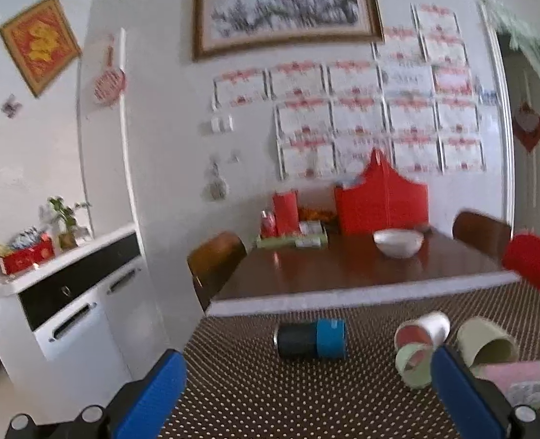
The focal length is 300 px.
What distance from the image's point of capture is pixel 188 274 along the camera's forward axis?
1.583 meters

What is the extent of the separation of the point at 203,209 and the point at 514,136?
2.517 metres

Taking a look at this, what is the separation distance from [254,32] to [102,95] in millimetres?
929

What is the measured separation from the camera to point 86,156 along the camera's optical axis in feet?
5.092

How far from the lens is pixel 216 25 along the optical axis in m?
1.384

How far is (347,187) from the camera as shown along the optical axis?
123.0cm

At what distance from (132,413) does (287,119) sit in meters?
1.461

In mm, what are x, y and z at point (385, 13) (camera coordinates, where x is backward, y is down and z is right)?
(-1254, -1156, 566)

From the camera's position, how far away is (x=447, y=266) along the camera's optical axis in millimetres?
745

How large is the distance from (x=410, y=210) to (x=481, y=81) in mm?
934

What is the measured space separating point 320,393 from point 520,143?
264.6 cm

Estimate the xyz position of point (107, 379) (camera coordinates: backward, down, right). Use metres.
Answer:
(-1.051, 0.671, -0.755)

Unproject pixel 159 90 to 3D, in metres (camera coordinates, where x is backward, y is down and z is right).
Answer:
(-1.475, -0.727, -0.623)

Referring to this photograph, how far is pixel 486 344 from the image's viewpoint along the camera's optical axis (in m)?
0.306

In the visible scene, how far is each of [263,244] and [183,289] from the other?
665 millimetres

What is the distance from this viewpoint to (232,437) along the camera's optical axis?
301 millimetres

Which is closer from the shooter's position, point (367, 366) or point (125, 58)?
point (367, 366)

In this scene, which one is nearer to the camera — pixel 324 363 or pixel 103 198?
pixel 324 363

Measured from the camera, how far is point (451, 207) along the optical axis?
1.362m

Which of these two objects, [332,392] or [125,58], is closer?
[332,392]

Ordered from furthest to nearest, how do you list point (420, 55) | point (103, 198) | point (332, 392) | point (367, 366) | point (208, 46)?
point (103, 198)
point (208, 46)
point (420, 55)
point (367, 366)
point (332, 392)

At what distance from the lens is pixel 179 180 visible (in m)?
1.526

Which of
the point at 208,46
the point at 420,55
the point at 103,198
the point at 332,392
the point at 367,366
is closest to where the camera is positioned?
the point at 332,392
